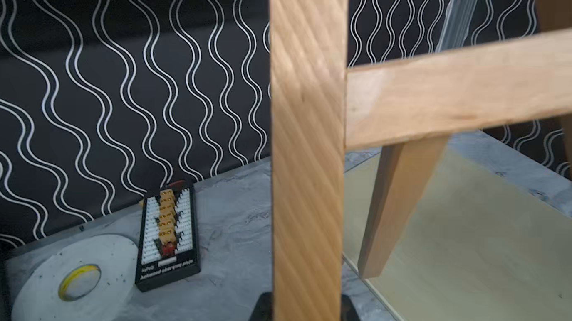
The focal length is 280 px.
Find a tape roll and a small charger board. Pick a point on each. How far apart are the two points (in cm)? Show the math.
Tape roll: at (75, 291), depth ~ 30.9 cm
Small charger board: at (167, 264), depth ~ 32.5 cm
Offset in the image plane ~ 9.6 cm
Depth offset = 32.5 - 30.9 = 1.6 cm
Distance = sqrt(offset in the image plane**2 + depth offset**2) = sqrt(9.6**2 + 1.6**2) = 9.7 cm
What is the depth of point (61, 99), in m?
0.322
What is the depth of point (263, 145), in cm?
49.2
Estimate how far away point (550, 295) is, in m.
0.324
